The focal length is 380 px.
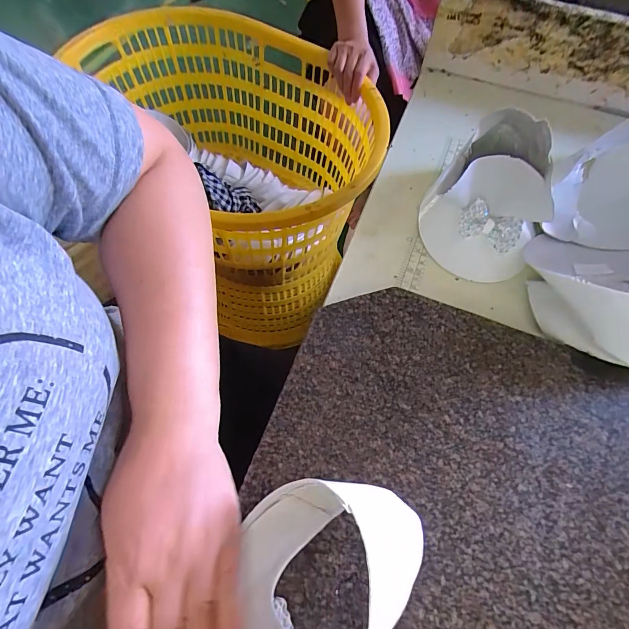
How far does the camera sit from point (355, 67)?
743 millimetres

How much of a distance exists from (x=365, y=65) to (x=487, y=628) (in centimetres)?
87.2

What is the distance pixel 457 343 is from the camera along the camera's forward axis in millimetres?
311

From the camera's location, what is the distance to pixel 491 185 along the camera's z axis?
353 millimetres

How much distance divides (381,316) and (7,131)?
264mm

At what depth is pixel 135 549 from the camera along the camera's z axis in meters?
0.202

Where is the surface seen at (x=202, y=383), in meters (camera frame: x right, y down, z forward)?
(-0.077, 0.048, 0.259)

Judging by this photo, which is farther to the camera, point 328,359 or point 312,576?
point 328,359

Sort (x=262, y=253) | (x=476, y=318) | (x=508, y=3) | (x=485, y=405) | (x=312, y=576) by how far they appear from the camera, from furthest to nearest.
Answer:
(x=262, y=253) → (x=508, y=3) → (x=476, y=318) → (x=485, y=405) → (x=312, y=576)

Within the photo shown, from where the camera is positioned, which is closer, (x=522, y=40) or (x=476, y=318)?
(x=476, y=318)

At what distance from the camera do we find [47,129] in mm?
200

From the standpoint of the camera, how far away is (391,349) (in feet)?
1.008

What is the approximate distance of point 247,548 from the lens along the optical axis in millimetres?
238

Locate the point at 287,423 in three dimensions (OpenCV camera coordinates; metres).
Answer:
(-0.020, 0.081, 0.279)

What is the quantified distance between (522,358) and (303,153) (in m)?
0.829

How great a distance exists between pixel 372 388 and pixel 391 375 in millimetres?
19

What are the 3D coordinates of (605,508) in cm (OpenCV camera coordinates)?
(20.0, 13.3, 25.9)

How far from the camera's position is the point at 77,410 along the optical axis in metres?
0.200

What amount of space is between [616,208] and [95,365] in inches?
17.11

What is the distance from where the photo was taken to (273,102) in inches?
35.38

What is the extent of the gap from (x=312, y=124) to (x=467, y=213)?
0.665 m

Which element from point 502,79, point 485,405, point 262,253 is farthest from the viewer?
point 262,253
